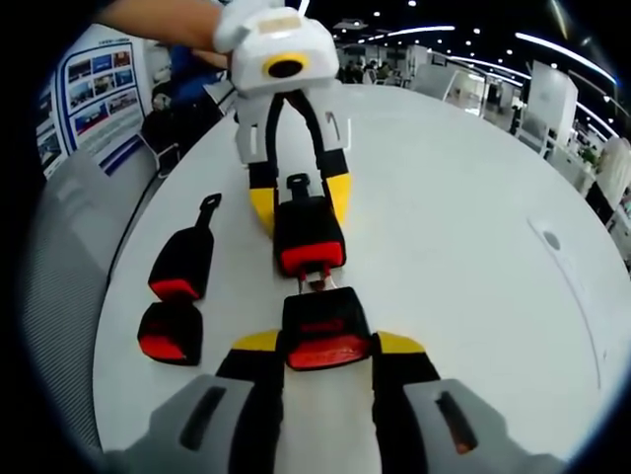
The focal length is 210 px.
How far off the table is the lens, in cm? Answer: The camera is at 14 cm.
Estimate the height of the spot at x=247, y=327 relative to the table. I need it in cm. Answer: Its height is 0 cm.
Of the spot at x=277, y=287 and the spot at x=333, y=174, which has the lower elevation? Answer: It's the spot at x=277, y=287.
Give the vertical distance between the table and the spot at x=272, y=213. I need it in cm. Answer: It's 3 cm up.
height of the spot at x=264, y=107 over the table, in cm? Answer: It's 11 cm up.
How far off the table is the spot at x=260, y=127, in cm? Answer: Its height is 9 cm.
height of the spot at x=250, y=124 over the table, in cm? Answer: It's 10 cm up.
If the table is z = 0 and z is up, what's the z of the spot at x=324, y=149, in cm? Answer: Its height is 7 cm.
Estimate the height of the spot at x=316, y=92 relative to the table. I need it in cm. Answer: It's 12 cm up.
